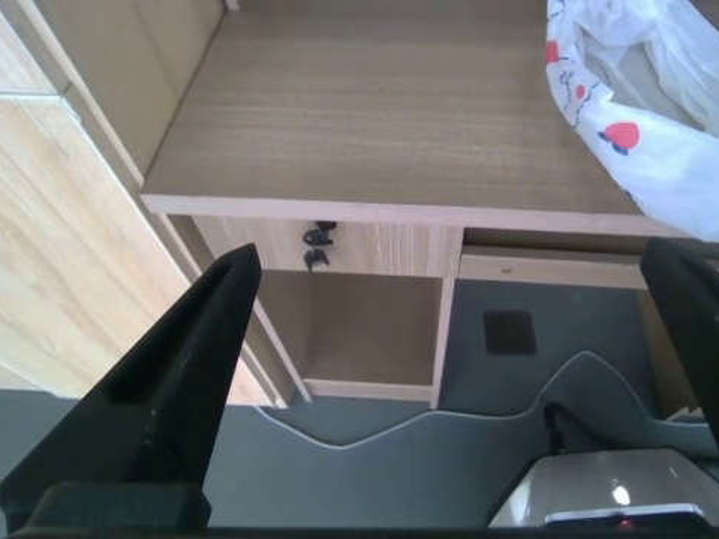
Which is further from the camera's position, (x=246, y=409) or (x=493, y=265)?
(x=246, y=409)

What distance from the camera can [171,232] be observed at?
0.563 meters

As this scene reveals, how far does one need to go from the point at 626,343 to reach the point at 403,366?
1.793 ft

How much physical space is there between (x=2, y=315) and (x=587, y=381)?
1.095 metres

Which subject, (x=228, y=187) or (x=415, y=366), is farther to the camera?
(x=415, y=366)

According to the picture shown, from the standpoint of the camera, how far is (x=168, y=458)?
0.283 feet

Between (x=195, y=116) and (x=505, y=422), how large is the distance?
0.844 meters

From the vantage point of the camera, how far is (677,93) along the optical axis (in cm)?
51.4

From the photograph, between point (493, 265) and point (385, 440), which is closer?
point (493, 265)

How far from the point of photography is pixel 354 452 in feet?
3.368

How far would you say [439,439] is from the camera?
1018 mm

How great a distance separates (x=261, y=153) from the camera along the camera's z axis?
1.674 feet

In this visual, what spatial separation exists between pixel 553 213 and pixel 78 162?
1.427ft

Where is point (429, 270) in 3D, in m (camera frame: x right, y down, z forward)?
(0.083, 0.002, 0.574)

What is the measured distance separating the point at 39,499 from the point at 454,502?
100.6 cm

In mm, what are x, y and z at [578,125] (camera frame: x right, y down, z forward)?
(187, -123, 403)

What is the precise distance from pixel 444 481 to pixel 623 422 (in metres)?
0.409

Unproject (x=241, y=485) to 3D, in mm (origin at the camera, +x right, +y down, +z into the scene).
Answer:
(-238, 445, 1018)

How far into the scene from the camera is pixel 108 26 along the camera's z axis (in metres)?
0.441

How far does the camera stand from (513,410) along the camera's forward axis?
1.036 metres

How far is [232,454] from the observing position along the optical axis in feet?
3.467

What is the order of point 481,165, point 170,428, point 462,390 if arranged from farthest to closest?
point 462,390, point 481,165, point 170,428

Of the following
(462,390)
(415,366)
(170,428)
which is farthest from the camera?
(462,390)
